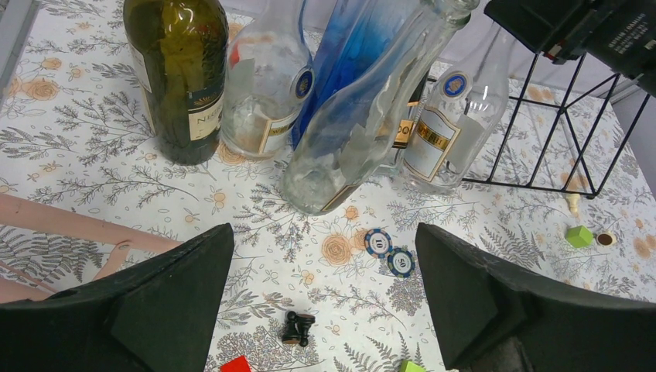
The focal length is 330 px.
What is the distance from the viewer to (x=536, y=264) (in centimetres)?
52.1

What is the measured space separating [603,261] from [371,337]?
46.4cm

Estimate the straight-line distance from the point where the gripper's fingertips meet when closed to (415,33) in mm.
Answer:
139

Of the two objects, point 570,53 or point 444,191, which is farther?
point 444,191

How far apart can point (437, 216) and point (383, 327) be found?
183 millimetres

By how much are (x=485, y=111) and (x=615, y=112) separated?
1.999ft

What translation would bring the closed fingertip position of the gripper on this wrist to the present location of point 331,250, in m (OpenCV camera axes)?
(0.004, 0.058, 0.270)

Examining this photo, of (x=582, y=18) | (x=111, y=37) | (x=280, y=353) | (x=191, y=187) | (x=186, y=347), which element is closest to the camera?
(x=186, y=347)

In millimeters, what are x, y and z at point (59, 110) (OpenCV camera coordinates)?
(-310, -91, 377)

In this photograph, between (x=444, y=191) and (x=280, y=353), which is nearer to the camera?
(x=280, y=353)

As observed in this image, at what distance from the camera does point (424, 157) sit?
430mm

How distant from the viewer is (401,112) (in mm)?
262

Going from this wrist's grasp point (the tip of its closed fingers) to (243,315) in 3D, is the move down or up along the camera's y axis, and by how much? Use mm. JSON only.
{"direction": "down", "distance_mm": 118}

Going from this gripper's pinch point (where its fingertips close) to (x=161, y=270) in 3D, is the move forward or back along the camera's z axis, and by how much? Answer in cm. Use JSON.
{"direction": "back", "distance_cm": 6.1}

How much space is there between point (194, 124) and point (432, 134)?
0.278m

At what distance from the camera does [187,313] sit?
0.099m

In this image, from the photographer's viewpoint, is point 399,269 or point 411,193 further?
point 411,193

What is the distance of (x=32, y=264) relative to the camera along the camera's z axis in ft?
1.038

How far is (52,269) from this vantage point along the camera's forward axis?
0.320 meters

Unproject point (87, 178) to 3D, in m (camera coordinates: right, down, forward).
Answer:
(-0.265, -0.012, 0.360)

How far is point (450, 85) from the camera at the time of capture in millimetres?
402

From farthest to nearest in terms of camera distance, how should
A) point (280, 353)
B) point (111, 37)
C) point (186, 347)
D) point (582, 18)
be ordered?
1. point (111, 37)
2. point (280, 353)
3. point (582, 18)
4. point (186, 347)

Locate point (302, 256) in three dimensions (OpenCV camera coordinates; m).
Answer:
(-0.033, 0.081, 0.405)

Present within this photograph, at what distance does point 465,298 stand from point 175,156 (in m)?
0.357

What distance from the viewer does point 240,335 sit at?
1.151ft

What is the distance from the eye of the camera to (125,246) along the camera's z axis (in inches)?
8.82

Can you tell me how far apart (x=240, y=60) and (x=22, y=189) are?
263mm
